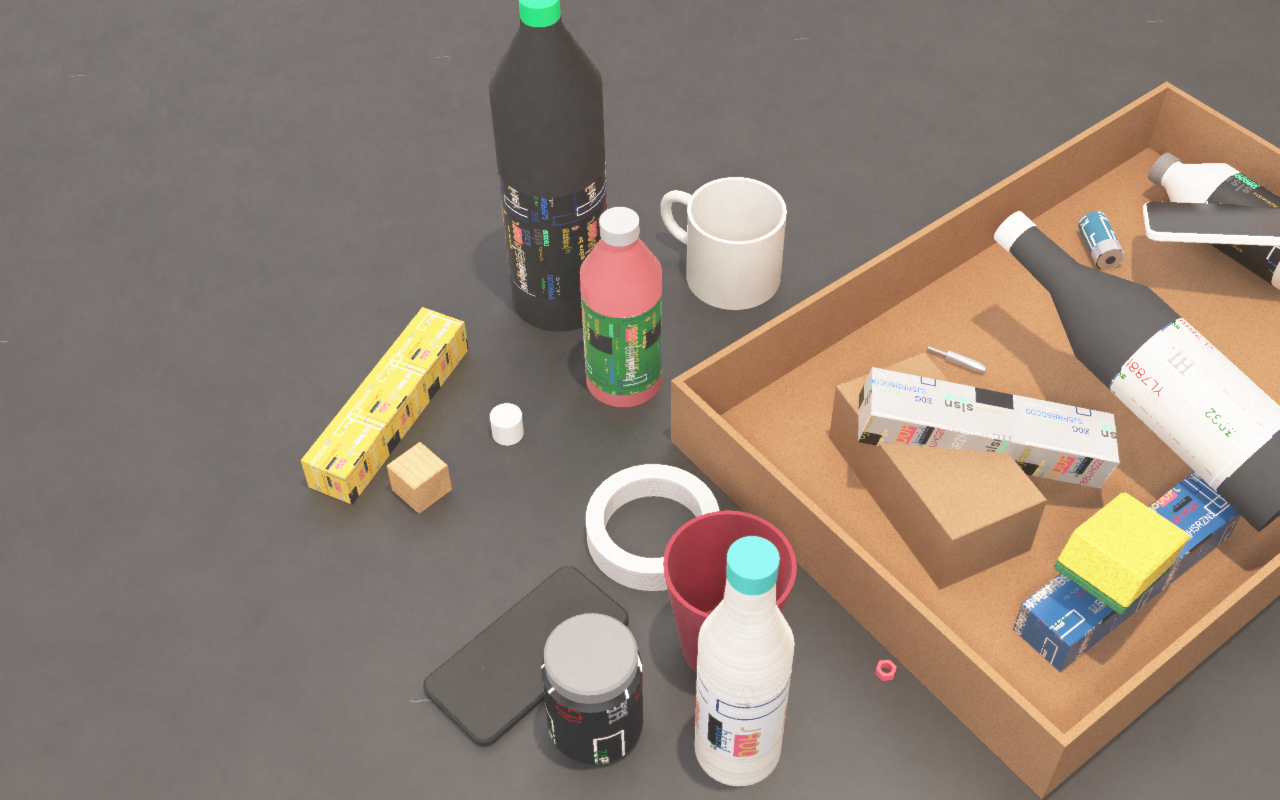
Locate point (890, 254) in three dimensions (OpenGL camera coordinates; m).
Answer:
(0.211, 0.122, -1.228)

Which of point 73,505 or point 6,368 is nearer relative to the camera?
point 73,505

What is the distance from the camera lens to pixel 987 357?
49.14 inches

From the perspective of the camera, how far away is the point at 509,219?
1202 mm

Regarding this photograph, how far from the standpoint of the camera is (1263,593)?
1.05m

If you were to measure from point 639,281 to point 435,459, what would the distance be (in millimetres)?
212

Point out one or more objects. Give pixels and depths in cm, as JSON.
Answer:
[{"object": "jar", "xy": [593, 688], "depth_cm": 93.8}, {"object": "box", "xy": [941, 491], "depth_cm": 107.4}]

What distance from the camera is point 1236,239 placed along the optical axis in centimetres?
122.6

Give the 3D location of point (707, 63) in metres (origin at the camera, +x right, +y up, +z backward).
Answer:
(0.071, 0.352, -1.526)

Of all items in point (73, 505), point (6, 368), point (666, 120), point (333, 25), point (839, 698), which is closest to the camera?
point (839, 698)

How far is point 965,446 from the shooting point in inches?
43.16

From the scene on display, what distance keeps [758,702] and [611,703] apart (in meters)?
0.10

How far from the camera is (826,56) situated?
1531 millimetres

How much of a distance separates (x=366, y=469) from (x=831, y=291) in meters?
0.40

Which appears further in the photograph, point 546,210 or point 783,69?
point 783,69

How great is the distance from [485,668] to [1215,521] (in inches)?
21.70

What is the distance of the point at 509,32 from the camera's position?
156.5 centimetres

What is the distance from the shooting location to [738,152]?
4.699ft
